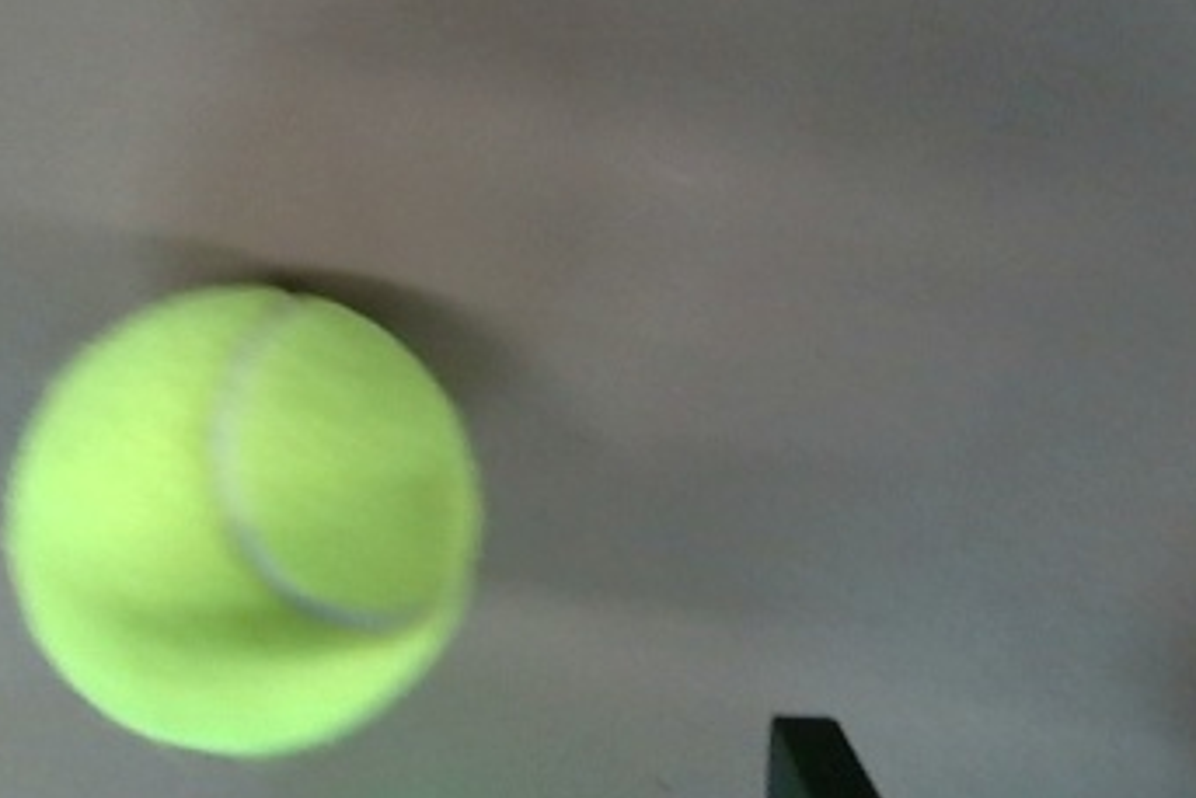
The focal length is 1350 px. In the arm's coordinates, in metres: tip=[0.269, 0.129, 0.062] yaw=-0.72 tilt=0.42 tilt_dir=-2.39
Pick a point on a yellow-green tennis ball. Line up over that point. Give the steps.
Yellow-green tennis ball: pixel (242, 493)
Going straight down, the gripper lands at: (401, 577)
Gap right in the picture ≈ -0.021 m
Gap up in the picture ≈ 0.015 m
Picture right, in the arm's axes = (cos(yaw), sin(yaw)) = (cos(-0.72), sin(-0.72)) = (0.752, -0.659)
Picture up, in the arm's axes = (-sin(yaw), cos(yaw)) = (0.659, 0.752)
Move = gap right × picture right + gap up × picture up = -0.021 × (0.752, -0.659) + 0.015 × (0.659, 0.752) = (-0.006, 0.025) m
Goal = tip + move = (0.269, 0.129) + (-0.006, 0.025) = (0.263, 0.154) m
Distance to move = √((-0.006)² + 0.025²) = 0.026 m
Lined up already (within 0.02 m)? 0.026 ≥ 0.02, so no
